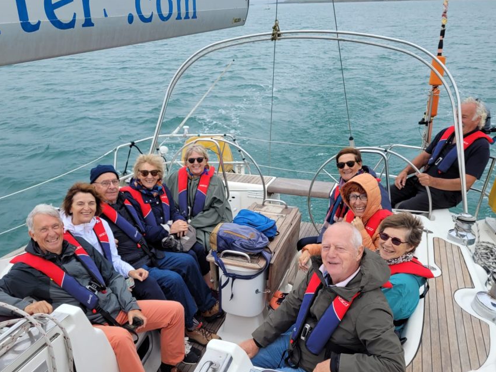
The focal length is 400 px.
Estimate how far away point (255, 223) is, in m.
2.652
